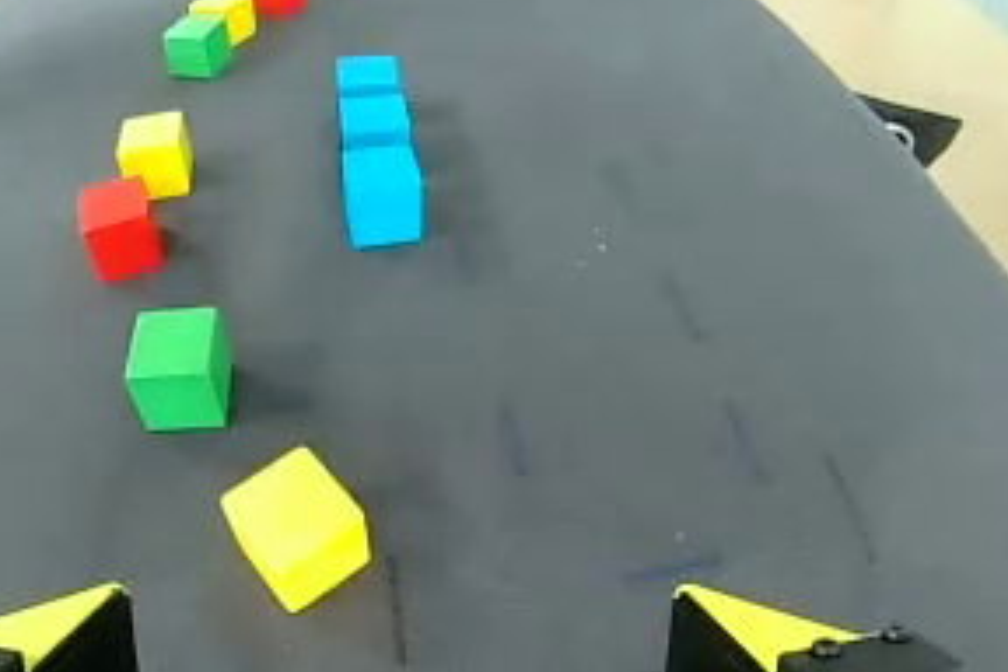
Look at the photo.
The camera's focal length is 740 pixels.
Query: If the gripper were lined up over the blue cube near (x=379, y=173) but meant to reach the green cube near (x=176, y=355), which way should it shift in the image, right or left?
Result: Left
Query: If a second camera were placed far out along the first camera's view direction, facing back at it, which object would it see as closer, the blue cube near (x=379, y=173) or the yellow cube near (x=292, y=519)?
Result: The blue cube
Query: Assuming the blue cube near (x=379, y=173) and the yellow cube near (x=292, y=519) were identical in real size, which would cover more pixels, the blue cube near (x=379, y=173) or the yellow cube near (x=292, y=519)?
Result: The yellow cube
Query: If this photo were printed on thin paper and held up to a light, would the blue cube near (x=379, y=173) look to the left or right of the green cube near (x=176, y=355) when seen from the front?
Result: Right
